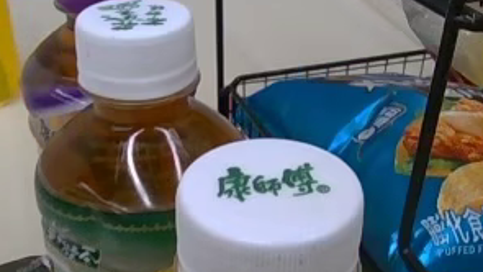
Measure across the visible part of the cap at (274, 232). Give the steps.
Actual size ≈ 2.9 cm
Endpoints: (177, 232), (361, 232)
Size in pixels = 361 − 177 = 184 px
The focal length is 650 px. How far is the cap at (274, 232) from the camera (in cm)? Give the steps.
Depth = focal length × actual size ÷ size in pixels = 650 × 2.9 ÷ 184 = 10.2 cm
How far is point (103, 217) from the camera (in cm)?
16.7
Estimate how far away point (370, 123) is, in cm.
27.1
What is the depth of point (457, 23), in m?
0.157
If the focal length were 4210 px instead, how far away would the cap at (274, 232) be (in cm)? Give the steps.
Depth = focal length × actual size ÷ size in pixels = 4210 × 2.9 ÷ 184 = 66.4 cm
